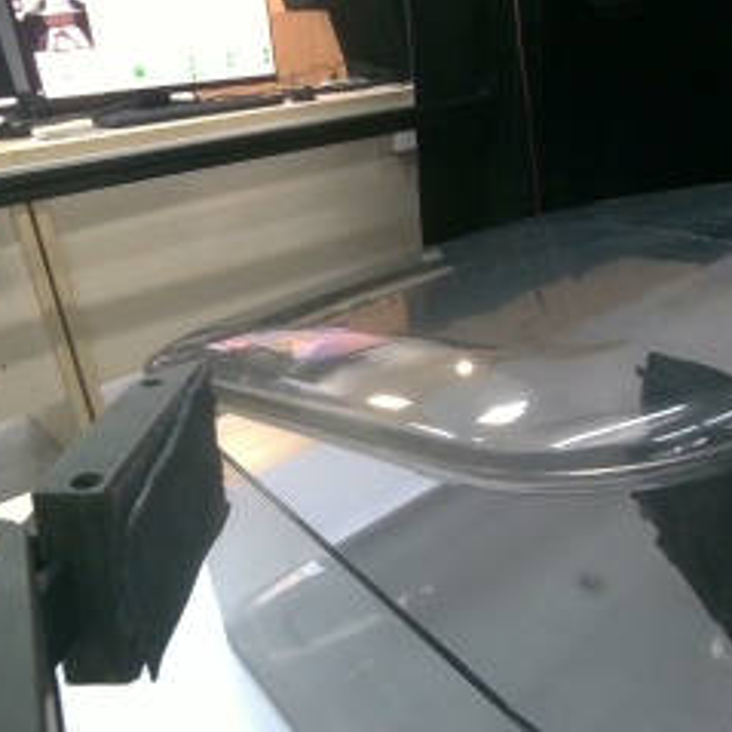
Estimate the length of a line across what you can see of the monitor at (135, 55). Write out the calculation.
True span ≈ 58.1 cm
Opposite edges: (22, 55), (271, 55)
Span in the image = 271 - 22 = 249 px
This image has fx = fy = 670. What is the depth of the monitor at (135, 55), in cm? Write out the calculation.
Distance = focal length · true span / span in the image = 670 · 58.1 / 249 = 156.3 cm
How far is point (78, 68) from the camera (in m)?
1.47
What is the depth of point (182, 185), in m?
1.40
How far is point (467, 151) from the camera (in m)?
1.37
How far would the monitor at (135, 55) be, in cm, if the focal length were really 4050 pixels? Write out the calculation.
Distance = focal length · true span / span in the image = 4050 · 58.1 / 249 = 945.0 cm
